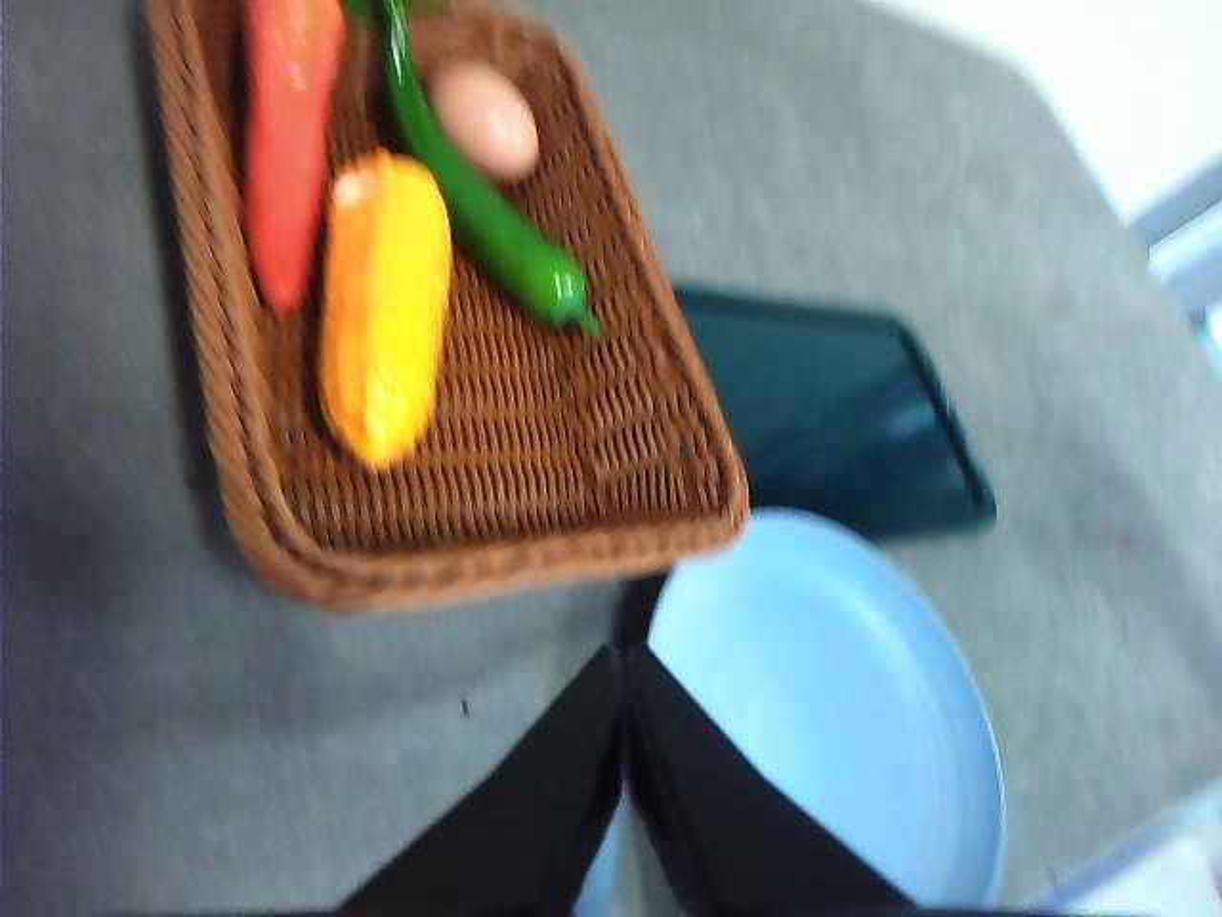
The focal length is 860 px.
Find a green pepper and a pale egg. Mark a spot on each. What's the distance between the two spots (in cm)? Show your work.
Green pepper: at (489, 222), depth ≈ 38.6 cm
Pale egg: at (484, 117), depth ≈ 40.4 cm
Offset in the image plane ≈ 5.4 cm
Depth offset = 40.4 - 38.6 = 1.8 cm
Straight-line distance = √(offset in the image plane² + depth offset²) = √(5.4² + 1.8²) = 5.7 cm
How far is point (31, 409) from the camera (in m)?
0.284
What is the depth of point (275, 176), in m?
0.327
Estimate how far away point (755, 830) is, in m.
0.076
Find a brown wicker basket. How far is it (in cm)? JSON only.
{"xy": [632, 478], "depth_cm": 37.2}
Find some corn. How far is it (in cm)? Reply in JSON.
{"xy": [384, 302], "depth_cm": 30.6}
